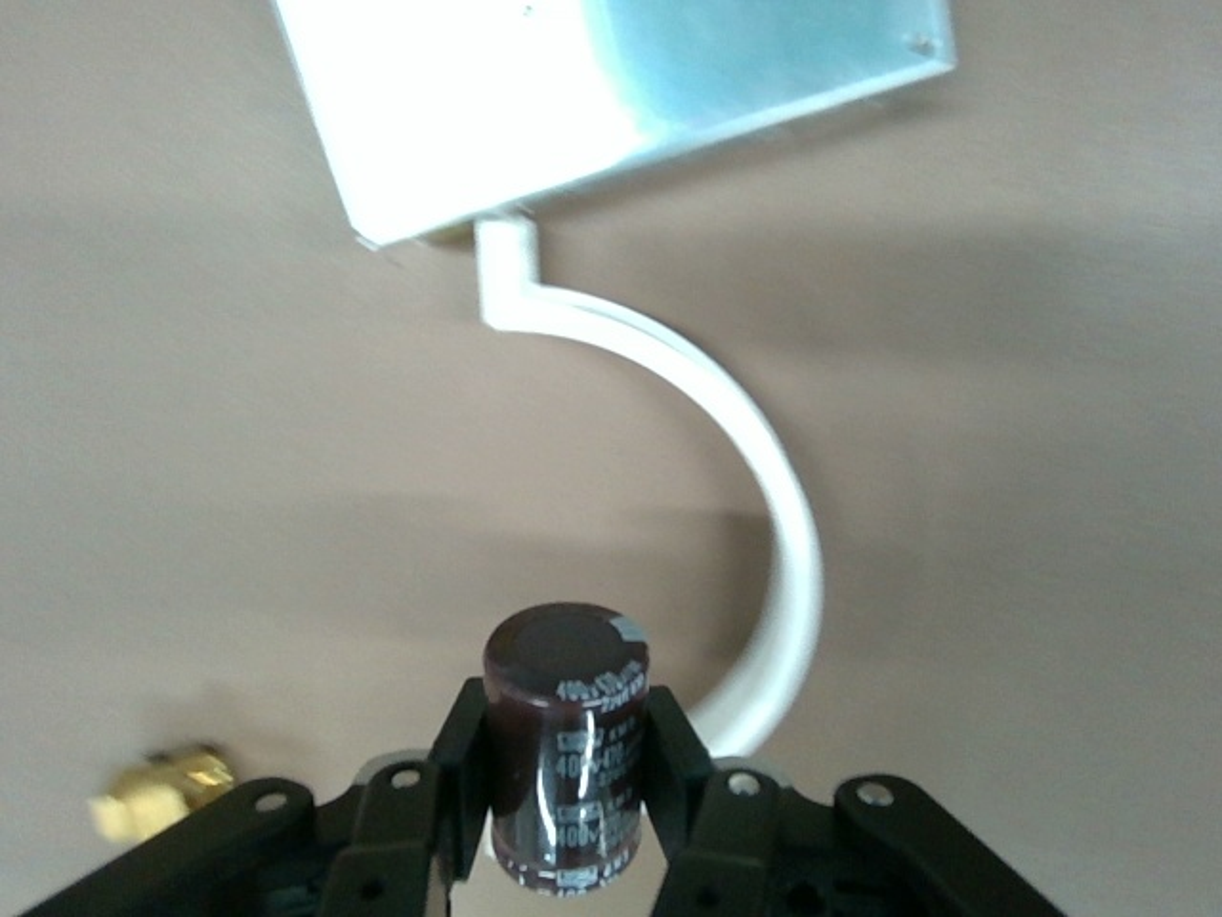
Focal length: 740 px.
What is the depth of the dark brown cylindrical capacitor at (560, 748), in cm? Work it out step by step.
Physical size ~ 2.7 cm
Edges: (491, 748), (642, 748)
Size in pixels = 642 - 491 = 151 px
Depth = focal length * physical size / size in pixels = 740 * 2.7 / 151 = 13.2 cm
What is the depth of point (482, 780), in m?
0.14
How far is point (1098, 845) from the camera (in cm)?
24.5
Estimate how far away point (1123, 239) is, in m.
0.19
